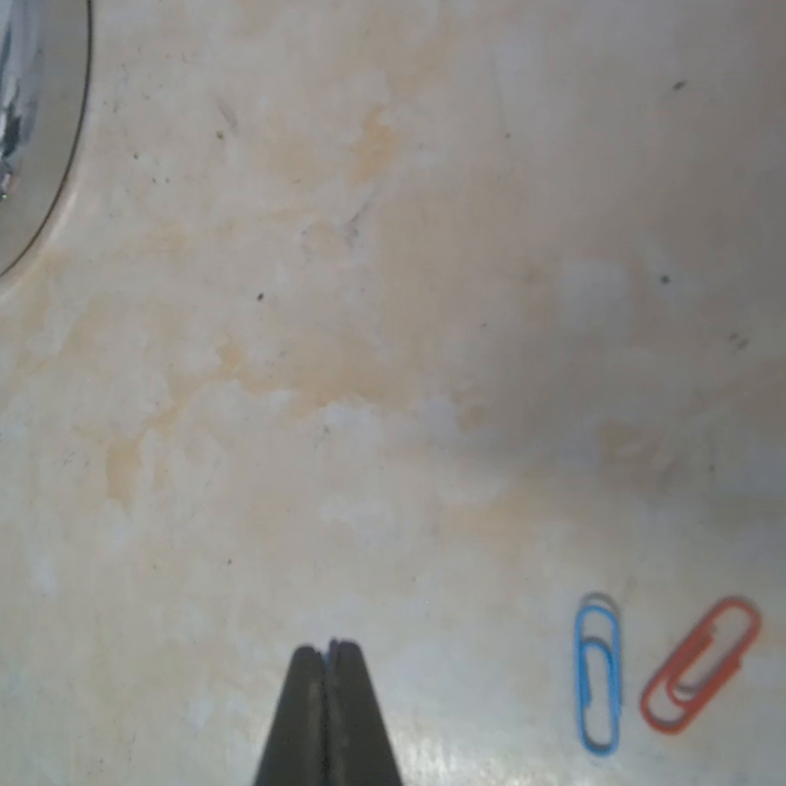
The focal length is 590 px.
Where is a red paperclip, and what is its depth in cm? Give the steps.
Pixel: (691, 695)
Opposite edges: (649, 725), (753, 604)
Size in pixels = √((753 − 649)² + (725 − 604)²) = 160 px
Physical size ≈ 2.8 cm
Distance from the camera = focal length × physical size / size in pixels = 590 × 2.8 / 160 = 10.3 cm
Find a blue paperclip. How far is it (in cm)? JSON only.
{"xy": [593, 608], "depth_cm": 11.2}
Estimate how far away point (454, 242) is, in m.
0.122
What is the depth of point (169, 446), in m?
0.164
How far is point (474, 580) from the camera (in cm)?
12.3
